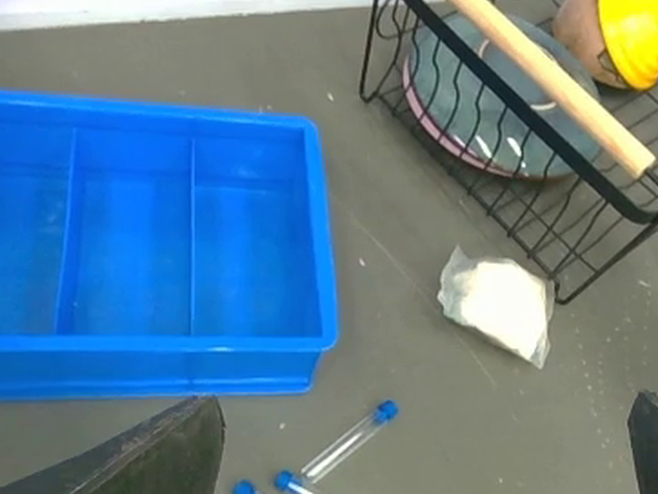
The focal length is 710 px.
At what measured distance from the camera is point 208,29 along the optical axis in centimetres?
72.1

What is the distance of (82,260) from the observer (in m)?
0.555

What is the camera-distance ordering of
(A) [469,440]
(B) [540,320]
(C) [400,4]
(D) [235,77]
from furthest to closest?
(C) [400,4]
(D) [235,77]
(B) [540,320]
(A) [469,440]

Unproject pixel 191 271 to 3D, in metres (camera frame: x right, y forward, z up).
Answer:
(-0.103, 0.559, -0.020)

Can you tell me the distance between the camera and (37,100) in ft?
1.724

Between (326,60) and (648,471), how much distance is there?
2.115ft

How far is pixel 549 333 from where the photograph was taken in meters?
0.595

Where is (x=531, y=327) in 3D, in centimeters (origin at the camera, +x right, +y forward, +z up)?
(16.5, 56.3, -6.6)

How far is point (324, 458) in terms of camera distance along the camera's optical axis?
50.3 cm

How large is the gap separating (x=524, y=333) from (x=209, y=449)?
0.455m

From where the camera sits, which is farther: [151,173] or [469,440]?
[151,173]

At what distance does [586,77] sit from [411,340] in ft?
1.157

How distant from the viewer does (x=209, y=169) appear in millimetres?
593

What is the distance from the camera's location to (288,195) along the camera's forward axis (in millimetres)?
617

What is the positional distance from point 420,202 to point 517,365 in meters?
0.175

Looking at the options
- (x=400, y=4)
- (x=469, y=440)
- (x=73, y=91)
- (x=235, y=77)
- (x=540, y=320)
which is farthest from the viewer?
(x=400, y=4)

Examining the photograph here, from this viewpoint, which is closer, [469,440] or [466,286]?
[469,440]

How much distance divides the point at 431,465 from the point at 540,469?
0.089 metres

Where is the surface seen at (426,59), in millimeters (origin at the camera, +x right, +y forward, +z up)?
(92, 676, 174)

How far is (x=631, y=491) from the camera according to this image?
524mm

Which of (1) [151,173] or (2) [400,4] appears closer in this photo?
(1) [151,173]

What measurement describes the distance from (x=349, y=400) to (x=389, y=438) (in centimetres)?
4.2

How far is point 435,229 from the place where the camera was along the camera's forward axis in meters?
0.635
